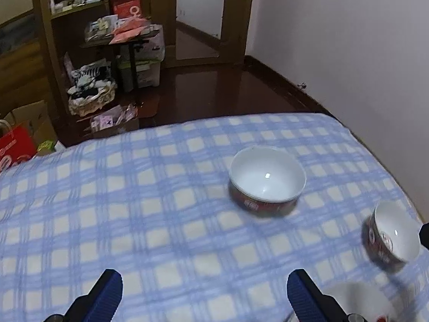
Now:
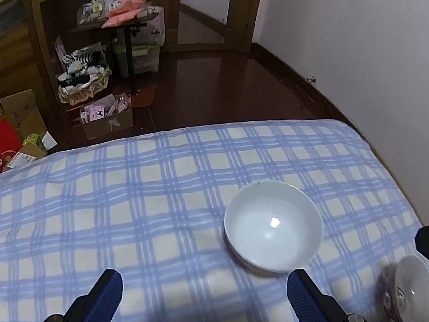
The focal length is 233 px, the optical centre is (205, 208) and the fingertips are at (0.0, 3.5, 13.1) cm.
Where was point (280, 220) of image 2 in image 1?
[272, 177]
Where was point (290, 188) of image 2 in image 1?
[280, 152]
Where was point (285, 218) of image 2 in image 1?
[275, 175]
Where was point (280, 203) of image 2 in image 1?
[271, 164]
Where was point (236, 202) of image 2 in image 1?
[234, 164]
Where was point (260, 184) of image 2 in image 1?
[254, 149]
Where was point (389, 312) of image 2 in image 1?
[374, 245]
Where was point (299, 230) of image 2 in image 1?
[287, 183]
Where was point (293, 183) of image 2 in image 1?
[281, 150]
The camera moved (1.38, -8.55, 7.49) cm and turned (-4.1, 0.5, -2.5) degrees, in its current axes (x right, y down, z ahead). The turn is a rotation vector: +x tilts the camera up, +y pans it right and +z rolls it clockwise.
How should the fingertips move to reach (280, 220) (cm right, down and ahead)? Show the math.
Match in image 1: (272, 177)
Lens distortion: small
With the camera's turn undone = (272, 177) rotated by (4.1, -0.5, 2.5) degrees = (272, 163)
Disparity in y = 163 - 220 = -57 px
Pixels from centre = 163 - 208 = -45 px
Depth = (focal length * move down - pixels from centre * move ahead) / disparity = (233 * (-8.55) - (-45) * 7.49) / (-57) = (-1992.15 - (-337.05)) / (-57) = -1655.1 / (-57) = 29.0 cm
Right of the camera ~ 9.6 cm
Down from the camera ~ 1.5 cm
From the fingertips = (right, down, depth) - fingertips = (9.6, 1.5, 29.0) - (0.0, 3.5, 13.1) = (9.6, -2.0, 15.9) cm
Is that point where the fingertips would close? no
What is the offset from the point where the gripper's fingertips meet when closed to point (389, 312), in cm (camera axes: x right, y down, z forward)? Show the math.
Match in image 1: (374, 245)
Lens distortion: too large to triangulate
Depth ~ 20.3 cm
Right of the camera ~ 23.3 cm
Down from the camera ~ 13.1 cm
From the fingertips = (right, down, depth) - fingertips = (23.3, 13.1, 20.3) - (0.0, 3.5, 13.1) = (23.3, 9.6, 7.2) cm
Is that point where the fingertips would close? no
